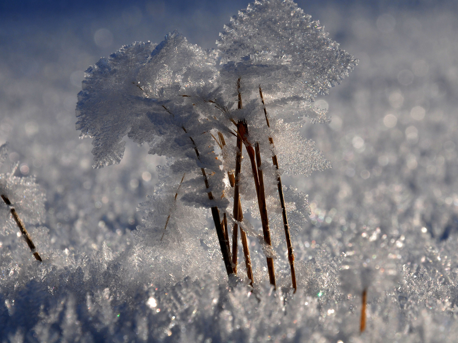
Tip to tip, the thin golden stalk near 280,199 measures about 2in.
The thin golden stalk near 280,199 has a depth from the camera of 5in.
